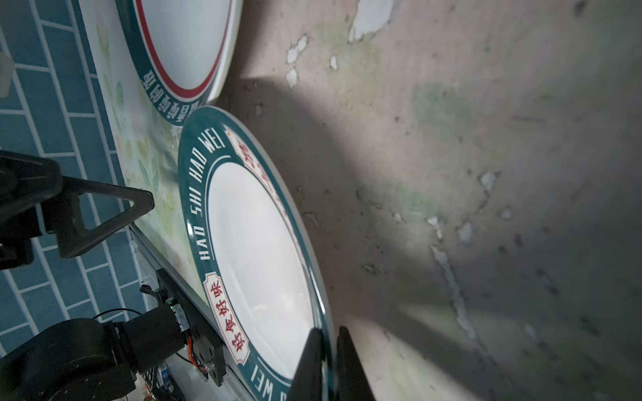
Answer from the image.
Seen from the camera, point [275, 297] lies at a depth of 0.143 metres.
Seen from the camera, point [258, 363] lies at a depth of 0.165 metres.
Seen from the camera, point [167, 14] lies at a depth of 0.148 metres.
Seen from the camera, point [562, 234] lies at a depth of 0.058 metres.
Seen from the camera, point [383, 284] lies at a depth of 0.097 metres.
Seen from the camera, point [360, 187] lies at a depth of 0.094 metres.
